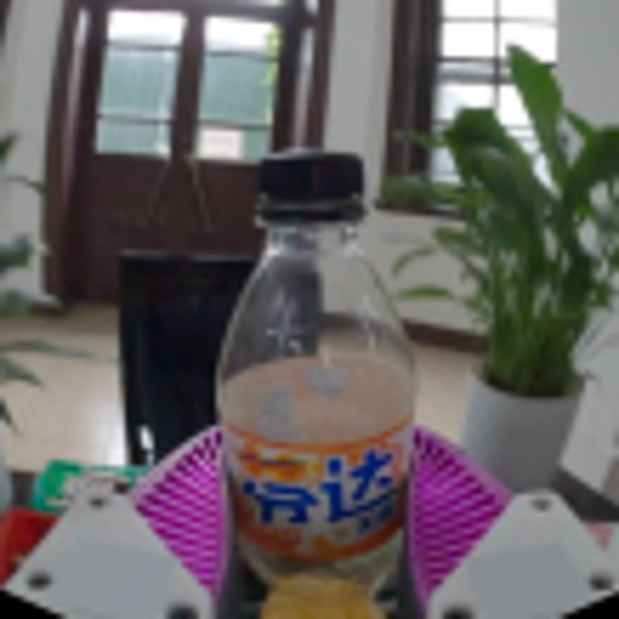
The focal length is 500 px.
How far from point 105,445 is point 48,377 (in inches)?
29.01

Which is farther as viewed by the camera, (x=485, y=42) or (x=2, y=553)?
(x=485, y=42)

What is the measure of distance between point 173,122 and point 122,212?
762mm

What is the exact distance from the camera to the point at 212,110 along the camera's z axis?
3.341m

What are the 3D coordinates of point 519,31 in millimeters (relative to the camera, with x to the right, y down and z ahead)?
(1431, -1812, 2730)

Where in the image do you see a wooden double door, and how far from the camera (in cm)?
(201, 59), 318.7 cm

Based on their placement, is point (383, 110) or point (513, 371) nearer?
point (513, 371)

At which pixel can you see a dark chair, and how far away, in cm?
(178,332), 92.9 cm

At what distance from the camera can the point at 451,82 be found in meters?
3.127

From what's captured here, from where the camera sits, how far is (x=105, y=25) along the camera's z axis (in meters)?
2.917

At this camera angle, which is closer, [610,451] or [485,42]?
[610,451]

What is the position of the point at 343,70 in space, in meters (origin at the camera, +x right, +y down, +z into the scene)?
(0.231, -1.603, 3.082)

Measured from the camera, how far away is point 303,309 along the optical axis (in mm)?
103

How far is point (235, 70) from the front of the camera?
329.0 cm

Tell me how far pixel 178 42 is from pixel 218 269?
2.887m

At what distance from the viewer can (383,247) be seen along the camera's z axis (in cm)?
352.8

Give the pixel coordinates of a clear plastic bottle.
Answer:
(320, 417)

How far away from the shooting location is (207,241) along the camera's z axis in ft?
11.832

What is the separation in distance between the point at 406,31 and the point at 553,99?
2.976 metres

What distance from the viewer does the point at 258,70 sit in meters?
3.327
